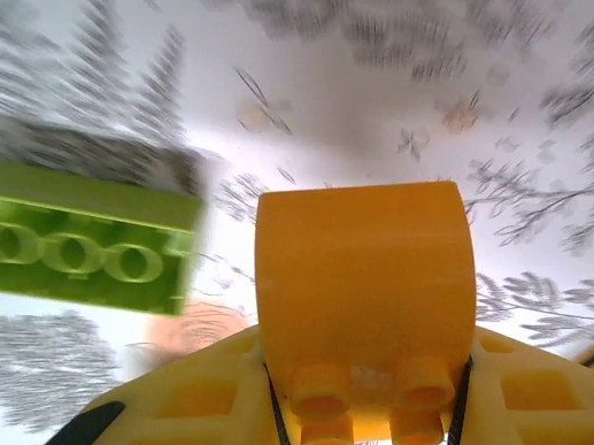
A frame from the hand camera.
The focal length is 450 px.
The width of the orange-yellow studded plastic brick near (367, 271) is 3.4 cm.
From the viewpoint of this photo, the orange-yellow studded plastic brick near (367, 271) is 6.9 cm away.
